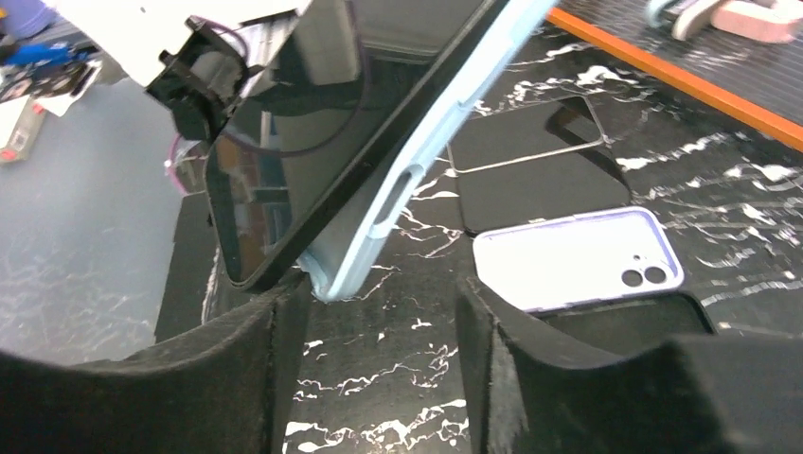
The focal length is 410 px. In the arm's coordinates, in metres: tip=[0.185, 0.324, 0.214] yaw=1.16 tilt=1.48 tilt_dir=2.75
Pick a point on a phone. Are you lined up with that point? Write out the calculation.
Phone: at (364, 127)
Where the gripper would land if it went straight down: (380, 279)
Gap right in the image ≈ 0.011 m, ignoring height (the point only appears left of the landing spot because of the viewpoint)
Gap up in the image ≈ 0.009 m
Image right, in the arm's axes = (cos(yaw), sin(yaw)) = (cos(1.16), sin(1.16)) = (0.399, 0.917)
Image up, in the arm's axes = (-sin(yaw), cos(yaw)) = (-0.917, 0.399)
Move = gap right · image right + gap up · image up = 0.011 · (0.399, 0.917) + 0.009 · (-0.917, 0.399) = (-0.004, 0.014) m
Target = tip + move = (0.185, 0.324) + (-0.004, 0.014) = (0.181, 0.338) m
Distance to move = √((-0.004)² + 0.014²) = 0.015 m
Lined up (within 0.02 m)? 0.015 < 0.02, so yes
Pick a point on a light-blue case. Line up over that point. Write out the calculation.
Light-blue case: at (338, 259)
Where the gripper would land if it went straight down: (380, 279)
Gap right in the image ≈ -0.002 m
Gap up in the image ≈ -0.014 m, ignoring height (the point only appears above the landing spot because of the viewpoint)
Image right, in the arm's axes = (cos(yaw), sin(yaw)) = (cos(1.16), sin(1.16)) = (0.399, 0.917)
Image up, in the arm's axes = (-sin(yaw), cos(yaw)) = (-0.917, 0.399)
Move = gap right · image right + gap up · image up = -0.002 · (0.399, 0.917) + (-0.014) · (-0.917, 0.399) = (0.012, -0.007) m
Target = tip + move = (0.185, 0.324) + (0.012, -0.007) = (0.197, 0.317) m
Distance to move = √(0.012² + (-0.007)²) = 0.014 m
Already lined up (within 0.02 m)? 0.014 < 0.02, so yes
